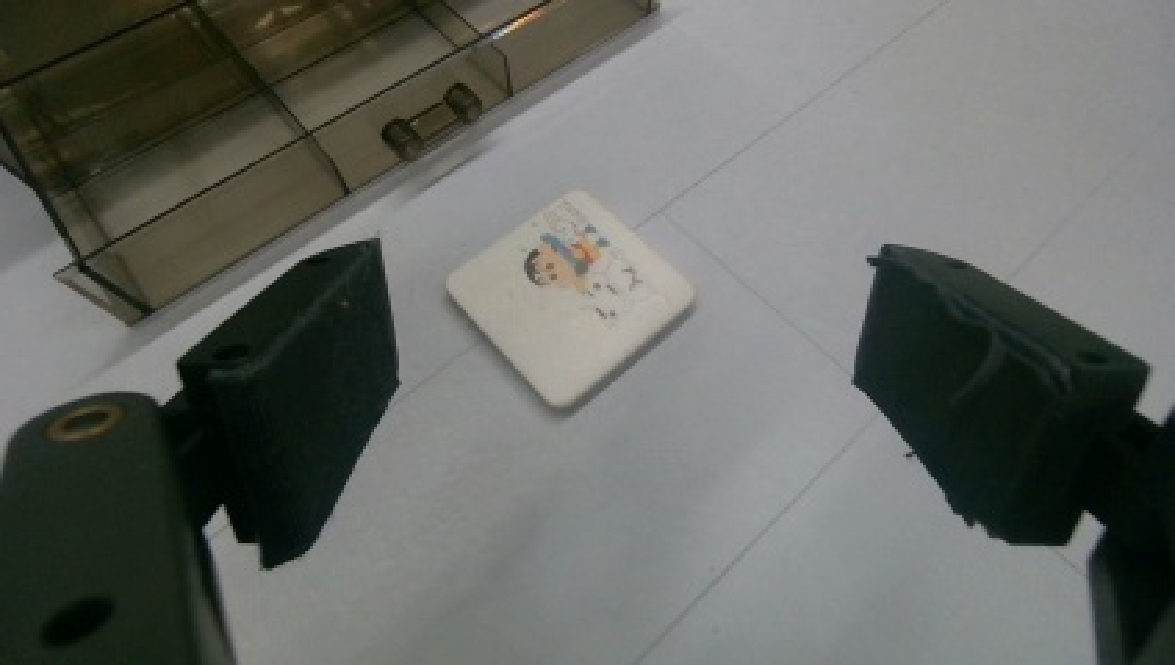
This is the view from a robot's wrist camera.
Give me the depth of the tile. Give it in inches.
=> 7.1 in
How wide is the tile where the fingers would close on it? Give it in inches.
=> 2.2 in
